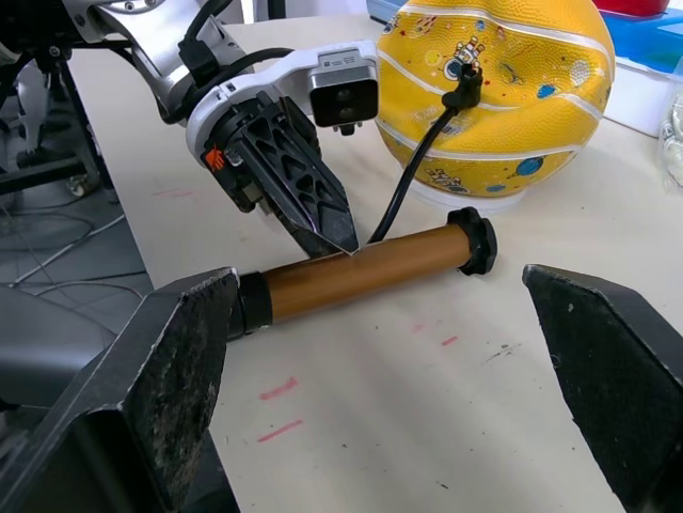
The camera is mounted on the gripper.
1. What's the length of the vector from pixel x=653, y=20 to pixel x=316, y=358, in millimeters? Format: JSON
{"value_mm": 528}
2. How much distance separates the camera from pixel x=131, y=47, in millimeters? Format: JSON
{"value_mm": 239}
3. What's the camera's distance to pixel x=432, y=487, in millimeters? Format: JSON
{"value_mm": 180}
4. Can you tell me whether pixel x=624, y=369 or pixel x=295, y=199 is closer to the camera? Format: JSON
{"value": "pixel x=624, y=369"}
